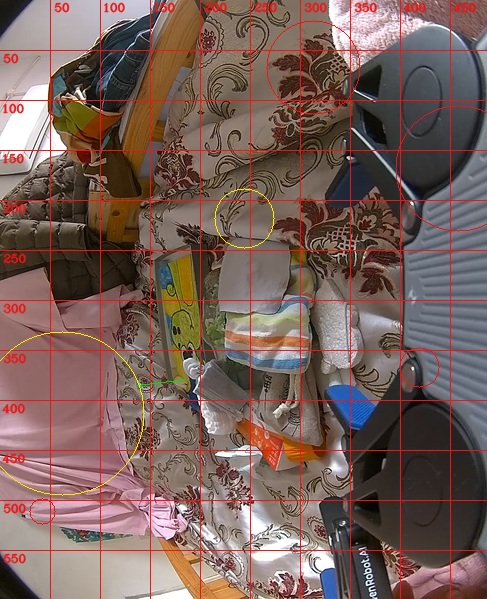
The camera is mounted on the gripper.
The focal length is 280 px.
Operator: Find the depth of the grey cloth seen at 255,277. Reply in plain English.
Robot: The depth of the grey cloth seen at 255,277 is 34.9 cm.
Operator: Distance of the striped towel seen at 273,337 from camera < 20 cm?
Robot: no
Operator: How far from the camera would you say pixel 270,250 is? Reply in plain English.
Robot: The camera is separated from pixel 270,250 by 34.9 cm.
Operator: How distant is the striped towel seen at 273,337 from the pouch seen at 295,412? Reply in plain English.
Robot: A string stretched from the pouch seen at 295,412 to the striped towel seen at 273,337 would measure 9.5 cm.
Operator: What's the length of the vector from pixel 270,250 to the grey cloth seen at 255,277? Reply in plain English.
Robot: The distance from pixel 270,250 to the grey cloth seen at 255,277 is 3.9 cm.
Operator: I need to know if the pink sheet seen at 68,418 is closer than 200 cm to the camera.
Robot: yes
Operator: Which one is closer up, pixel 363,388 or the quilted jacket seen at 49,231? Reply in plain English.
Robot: Checking pixel 363,388 against the quilted jacket seen at 49,231, the one with less depth is pixel 363,388.
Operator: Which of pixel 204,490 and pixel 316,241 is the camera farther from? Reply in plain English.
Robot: Between pixel 316,241 and pixel 204,490, the one that lies farther from the camera is pixel 204,490.
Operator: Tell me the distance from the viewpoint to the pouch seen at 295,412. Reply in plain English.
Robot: The pouch seen at 295,412 appears at a camera distance of 30.0 cm.
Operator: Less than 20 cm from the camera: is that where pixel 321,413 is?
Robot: no
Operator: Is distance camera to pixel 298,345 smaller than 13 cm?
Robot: no
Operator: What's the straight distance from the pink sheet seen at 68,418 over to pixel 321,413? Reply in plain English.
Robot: The direct distance between the pink sheet seen at 68,418 and pixel 321,413 works out to 113.6 cm.
